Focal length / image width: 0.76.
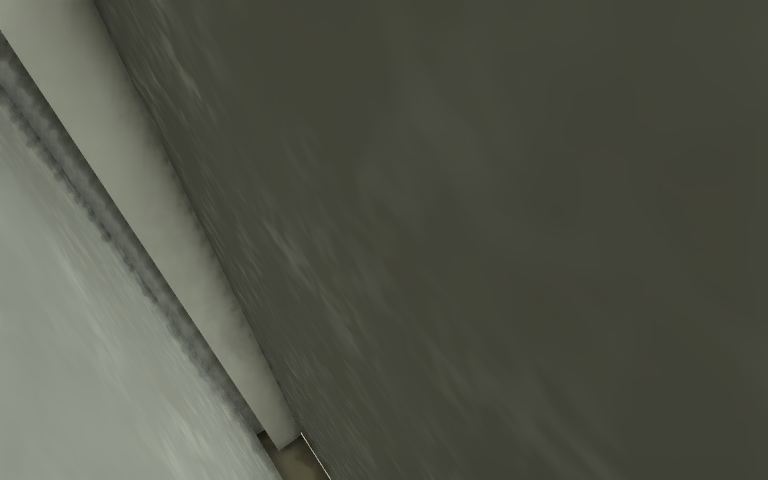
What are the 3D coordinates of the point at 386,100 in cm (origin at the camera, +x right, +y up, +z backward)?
(0.1, 4.1, -17.4)

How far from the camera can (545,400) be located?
7.46 inches

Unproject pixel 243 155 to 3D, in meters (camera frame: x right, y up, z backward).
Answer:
(-0.095, 0.057, -0.398)

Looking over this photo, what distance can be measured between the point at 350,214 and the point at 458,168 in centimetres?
11.0

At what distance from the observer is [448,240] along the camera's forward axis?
189 millimetres

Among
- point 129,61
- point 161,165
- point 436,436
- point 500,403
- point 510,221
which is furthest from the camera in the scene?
point 161,165

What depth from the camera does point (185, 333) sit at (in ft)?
4.743

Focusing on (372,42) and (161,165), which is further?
(161,165)

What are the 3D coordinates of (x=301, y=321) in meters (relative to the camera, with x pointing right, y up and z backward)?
(-0.082, -0.081, -0.584)

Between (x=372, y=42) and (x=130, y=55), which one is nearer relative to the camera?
(x=372, y=42)

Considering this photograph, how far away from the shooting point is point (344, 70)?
188mm

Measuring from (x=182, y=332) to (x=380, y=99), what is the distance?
137.6cm

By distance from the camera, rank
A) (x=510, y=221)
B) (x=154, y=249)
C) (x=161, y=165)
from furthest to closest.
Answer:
1. (x=154, y=249)
2. (x=161, y=165)
3. (x=510, y=221)

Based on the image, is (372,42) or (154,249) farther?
(154,249)

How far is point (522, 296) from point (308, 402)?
3.165 feet

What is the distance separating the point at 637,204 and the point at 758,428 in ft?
0.163

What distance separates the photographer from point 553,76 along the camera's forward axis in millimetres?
111

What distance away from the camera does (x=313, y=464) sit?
7.128ft

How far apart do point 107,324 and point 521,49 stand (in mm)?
435

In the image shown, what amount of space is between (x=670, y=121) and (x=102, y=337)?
0.405 metres

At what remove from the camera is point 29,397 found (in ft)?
0.684

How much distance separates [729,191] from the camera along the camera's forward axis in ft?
0.299

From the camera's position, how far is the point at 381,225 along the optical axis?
0.773ft
